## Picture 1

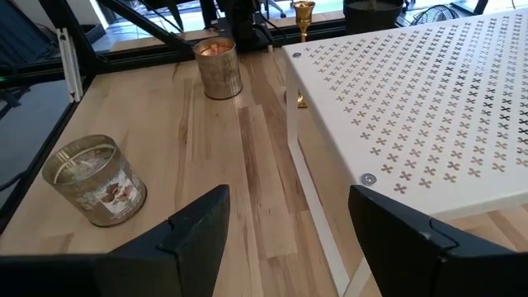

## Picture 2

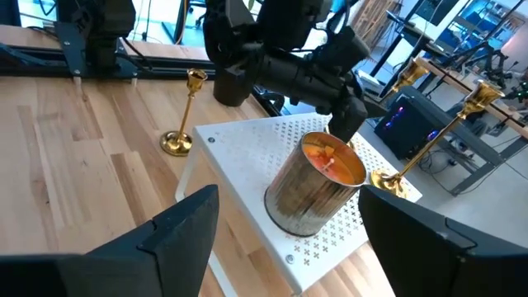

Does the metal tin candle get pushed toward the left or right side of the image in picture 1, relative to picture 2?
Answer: left
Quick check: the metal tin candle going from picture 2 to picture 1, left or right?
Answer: left
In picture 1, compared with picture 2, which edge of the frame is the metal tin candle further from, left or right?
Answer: right
